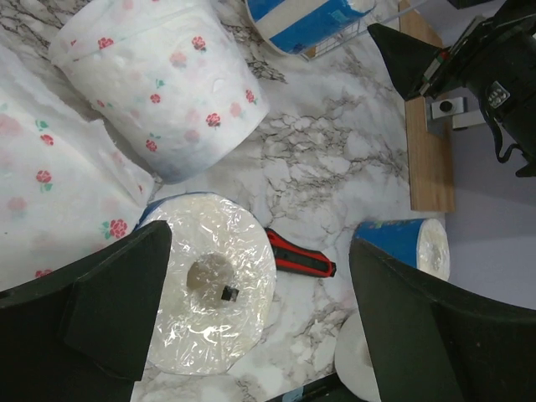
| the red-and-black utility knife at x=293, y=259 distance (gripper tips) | 238 millimeters |
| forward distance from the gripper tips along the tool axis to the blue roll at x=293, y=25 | 283 millimeters |
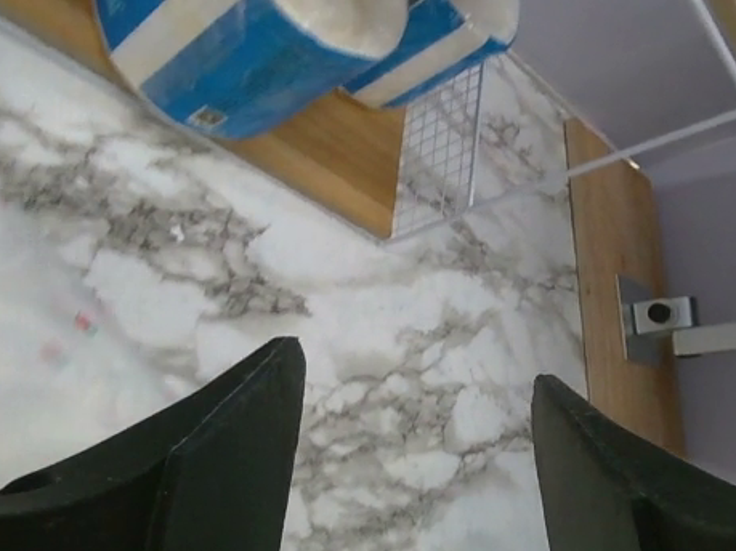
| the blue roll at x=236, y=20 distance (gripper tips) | 188 millimeters |
